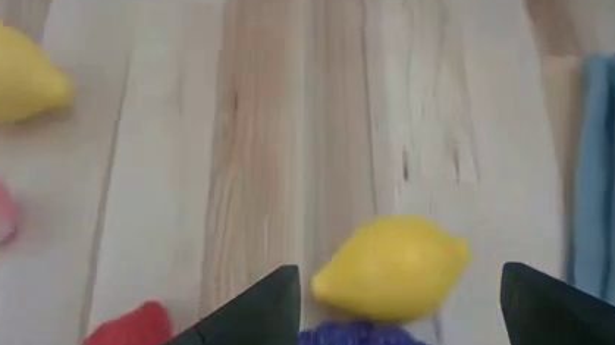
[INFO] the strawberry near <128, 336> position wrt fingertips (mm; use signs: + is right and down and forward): (-93, +50, +46)
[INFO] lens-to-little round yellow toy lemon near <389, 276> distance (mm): 178
